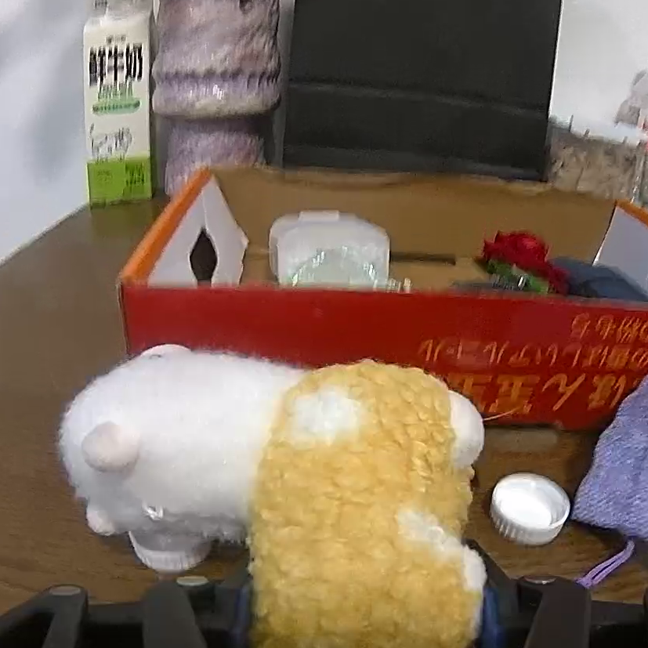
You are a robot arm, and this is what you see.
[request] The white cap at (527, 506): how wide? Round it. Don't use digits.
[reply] Three centimetres
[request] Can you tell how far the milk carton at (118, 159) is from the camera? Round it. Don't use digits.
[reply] Fifty-five centimetres
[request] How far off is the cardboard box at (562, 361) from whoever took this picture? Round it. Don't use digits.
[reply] Twenty-four centimetres
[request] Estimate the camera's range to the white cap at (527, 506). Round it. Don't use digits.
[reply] Twenty-two centimetres
